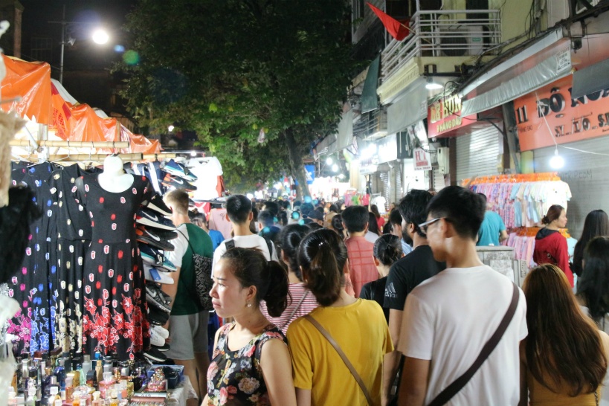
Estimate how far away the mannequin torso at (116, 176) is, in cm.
388.5
